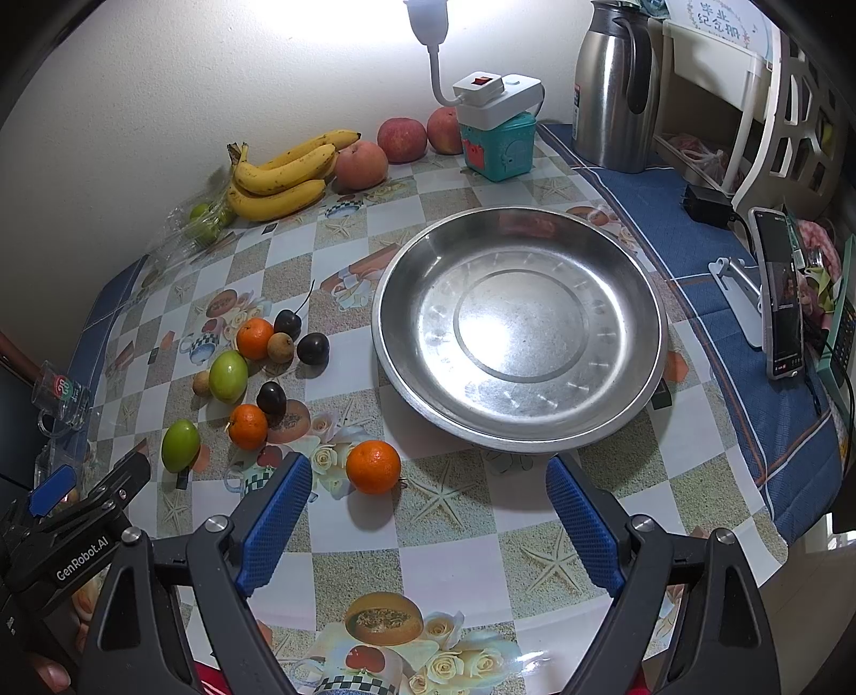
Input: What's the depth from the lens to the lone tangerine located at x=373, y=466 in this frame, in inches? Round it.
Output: Around 8 inches
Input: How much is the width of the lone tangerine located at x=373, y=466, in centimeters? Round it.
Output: Around 4 centimeters
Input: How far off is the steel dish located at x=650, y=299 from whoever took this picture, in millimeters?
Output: Around 219 millimeters
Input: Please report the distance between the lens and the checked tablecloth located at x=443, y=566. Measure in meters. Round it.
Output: Around 0.19 meters
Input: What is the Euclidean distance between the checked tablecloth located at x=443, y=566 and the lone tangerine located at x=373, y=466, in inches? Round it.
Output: Around 3 inches
